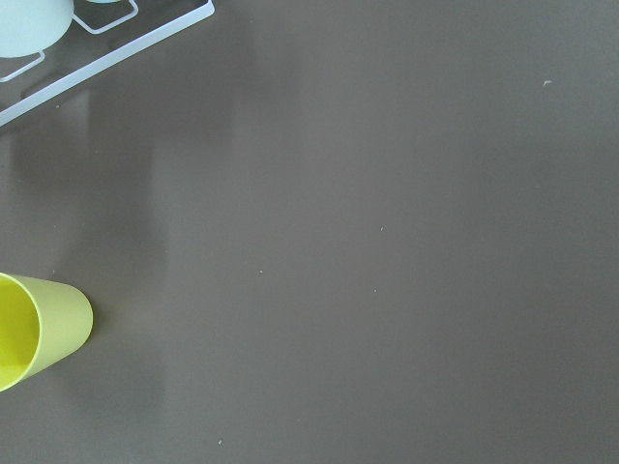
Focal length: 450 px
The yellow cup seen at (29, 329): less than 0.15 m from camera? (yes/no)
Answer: no
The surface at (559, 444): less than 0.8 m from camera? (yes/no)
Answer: yes
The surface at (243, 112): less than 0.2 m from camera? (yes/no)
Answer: no
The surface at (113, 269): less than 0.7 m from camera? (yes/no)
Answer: yes
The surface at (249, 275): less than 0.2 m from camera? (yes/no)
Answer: no
